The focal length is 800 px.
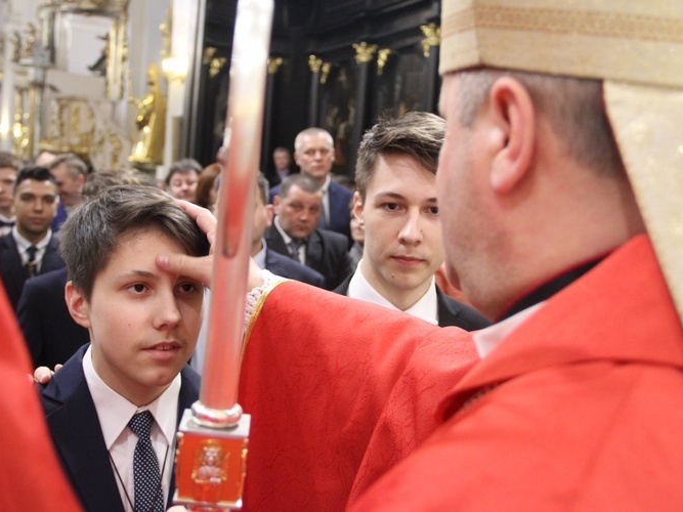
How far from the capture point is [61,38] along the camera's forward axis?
20.7 metres

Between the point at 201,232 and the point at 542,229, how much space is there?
3.44 feet

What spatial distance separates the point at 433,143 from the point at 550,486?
5.77 ft

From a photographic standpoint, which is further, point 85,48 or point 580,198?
point 85,48

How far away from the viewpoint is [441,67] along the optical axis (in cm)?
116

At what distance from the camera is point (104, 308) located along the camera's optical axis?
72.1 inches

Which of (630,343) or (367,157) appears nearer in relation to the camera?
(630,343)

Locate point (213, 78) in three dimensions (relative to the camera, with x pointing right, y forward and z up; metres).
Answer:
(-2.10, 13.11, 2.91)

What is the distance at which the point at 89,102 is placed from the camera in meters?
17.7

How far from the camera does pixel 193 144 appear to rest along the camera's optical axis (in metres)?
13.0

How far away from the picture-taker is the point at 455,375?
59.3 inches

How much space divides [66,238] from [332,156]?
5.02 m

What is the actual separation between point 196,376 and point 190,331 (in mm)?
242

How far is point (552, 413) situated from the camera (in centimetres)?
91

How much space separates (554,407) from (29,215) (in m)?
4.25

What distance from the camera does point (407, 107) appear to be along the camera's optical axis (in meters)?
10.2

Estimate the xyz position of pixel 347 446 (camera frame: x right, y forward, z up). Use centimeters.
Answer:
(1, 164, -39)

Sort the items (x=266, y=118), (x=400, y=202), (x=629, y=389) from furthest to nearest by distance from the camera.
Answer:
(x=266, y=118) > (x=400, y=202) > (x=629, y=389)

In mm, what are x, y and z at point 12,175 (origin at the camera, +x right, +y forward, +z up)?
(-2634, 6409, 644)

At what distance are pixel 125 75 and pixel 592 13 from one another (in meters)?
18.2

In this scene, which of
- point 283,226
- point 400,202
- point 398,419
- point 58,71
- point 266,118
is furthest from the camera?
point 58,71

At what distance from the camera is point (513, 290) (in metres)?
1.09

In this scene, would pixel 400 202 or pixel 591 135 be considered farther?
pixel 400 202
